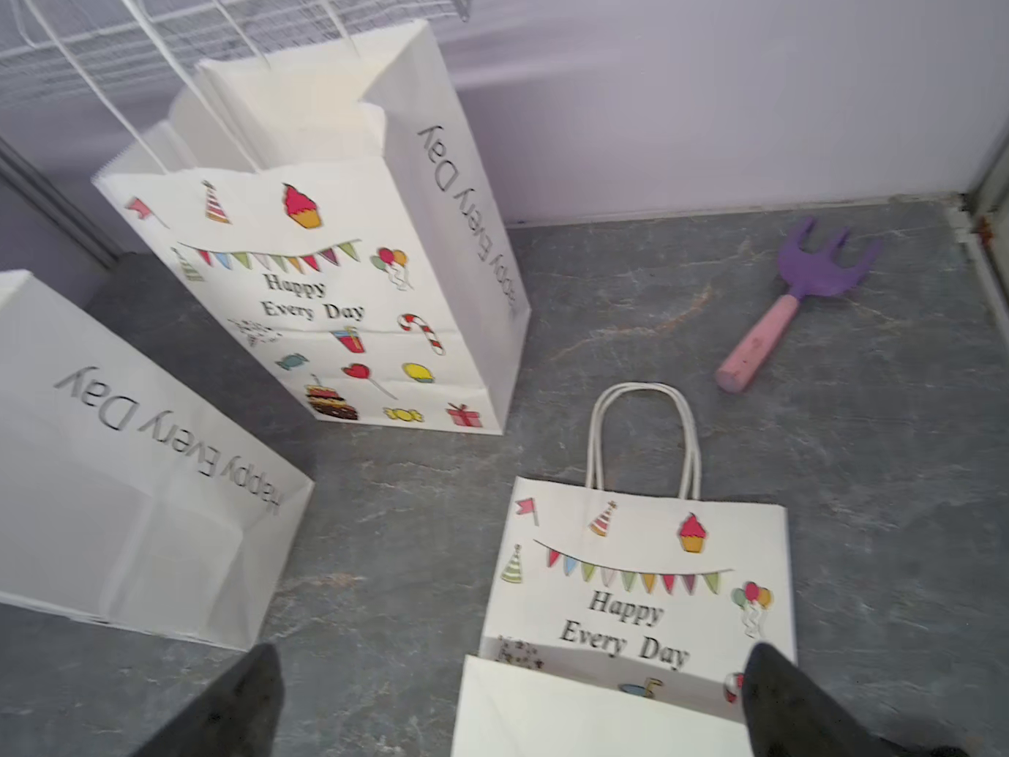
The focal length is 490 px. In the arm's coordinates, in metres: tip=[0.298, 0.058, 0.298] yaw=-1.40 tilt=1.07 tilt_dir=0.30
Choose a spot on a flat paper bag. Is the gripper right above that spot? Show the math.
Flat paper bag: at (636, 577)
Going straight down, the gripper lands at: (600, 730)
Error right in the image ~ 0.034 m
Error up in the image ~ 0.092 m
Image right, in the arm's axes = (cos(yaw), sin(yaw)) = (cos(-1.40), sin(-1.40)) = (0.170, -0.985)
Image up, in the arm's axes = (-sin(yaw), cos(yaw)) = (0.985, 0.170)
Move = error right * image right + error up * image up = 0.034 * (0.170, -0.985) + 0.092 * (0.985, 0.170) = (0.096, -0.018) m
New position = tip + move = (0.298, 0.058) + (0.096, -0.018) = (0.394, 0.040) m
Distance to move = sqrt(0.096**2 + (-0.018)**2) = 0.098 m
Lined up (within 0.02 m)? 0.098 >= 0.02, so no
